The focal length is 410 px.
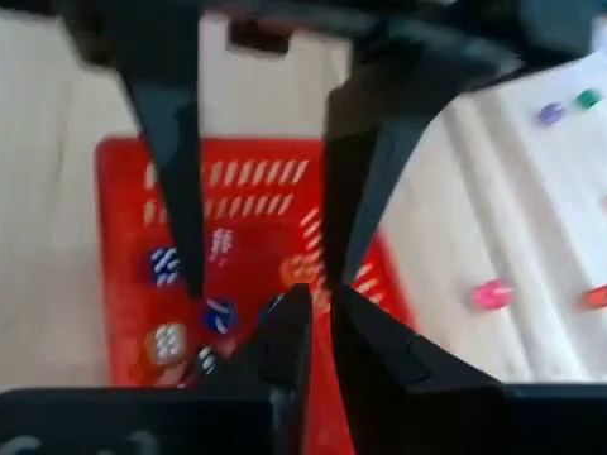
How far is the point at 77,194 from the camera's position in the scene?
0.653ft

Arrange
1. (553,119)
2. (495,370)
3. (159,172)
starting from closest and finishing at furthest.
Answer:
(159,172)
(495,370)
(553,119)

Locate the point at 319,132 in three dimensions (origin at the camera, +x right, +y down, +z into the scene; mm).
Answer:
(11, -65, 281)

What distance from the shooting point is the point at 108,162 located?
0.496 feet

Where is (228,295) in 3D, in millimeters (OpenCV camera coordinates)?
(-37, 33, 201)

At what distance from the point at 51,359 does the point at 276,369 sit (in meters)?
0.147

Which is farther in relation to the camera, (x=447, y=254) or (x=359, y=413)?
(x=447, y=254)

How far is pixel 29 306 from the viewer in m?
0.169

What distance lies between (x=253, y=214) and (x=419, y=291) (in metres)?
0.111

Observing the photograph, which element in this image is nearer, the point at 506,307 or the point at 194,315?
the point at 194,315

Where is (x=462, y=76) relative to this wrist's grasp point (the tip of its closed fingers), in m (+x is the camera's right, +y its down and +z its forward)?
(0.038, -0.060, 0.005)

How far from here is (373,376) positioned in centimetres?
6.9

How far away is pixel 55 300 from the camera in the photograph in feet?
0.572

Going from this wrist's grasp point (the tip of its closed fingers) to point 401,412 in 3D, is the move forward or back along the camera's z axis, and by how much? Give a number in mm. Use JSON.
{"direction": "back", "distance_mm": 51}

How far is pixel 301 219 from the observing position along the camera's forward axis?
0.749 feet

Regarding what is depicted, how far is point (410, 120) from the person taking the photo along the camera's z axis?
0.391 ft

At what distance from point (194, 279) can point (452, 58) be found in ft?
0.301

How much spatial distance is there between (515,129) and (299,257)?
269mm

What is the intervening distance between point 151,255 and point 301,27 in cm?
12.5

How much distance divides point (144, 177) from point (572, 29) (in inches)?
6.28

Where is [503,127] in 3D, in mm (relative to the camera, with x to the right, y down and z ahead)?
(176, -89, 367)

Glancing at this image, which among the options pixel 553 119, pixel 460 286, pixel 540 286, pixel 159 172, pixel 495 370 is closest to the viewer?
pixel 159 172

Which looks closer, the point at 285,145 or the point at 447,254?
the point at 285,145

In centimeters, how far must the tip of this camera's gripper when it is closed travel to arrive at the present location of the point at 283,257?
11.3

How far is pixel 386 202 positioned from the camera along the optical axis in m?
0.124

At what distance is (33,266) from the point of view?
177 mm

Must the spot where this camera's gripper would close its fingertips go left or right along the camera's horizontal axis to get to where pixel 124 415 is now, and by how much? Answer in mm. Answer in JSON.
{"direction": "left", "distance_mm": 22}
